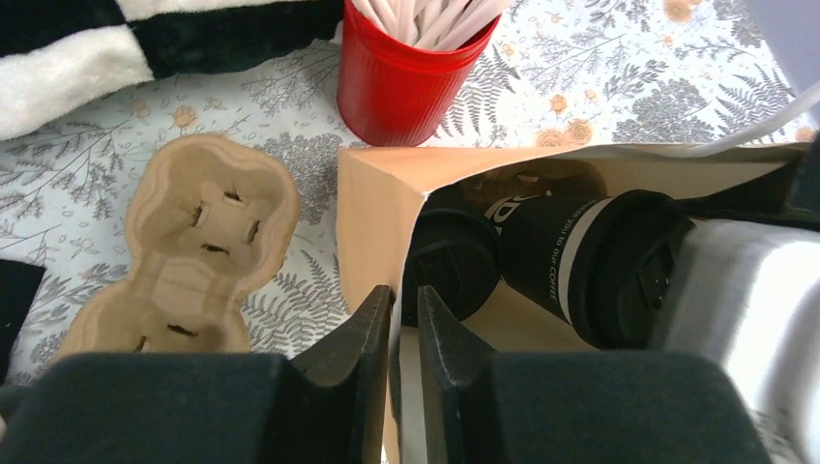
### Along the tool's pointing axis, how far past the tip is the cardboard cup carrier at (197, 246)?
11.5 centimeters more.

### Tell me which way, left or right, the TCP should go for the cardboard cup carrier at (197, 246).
Left, as far as I can tell.

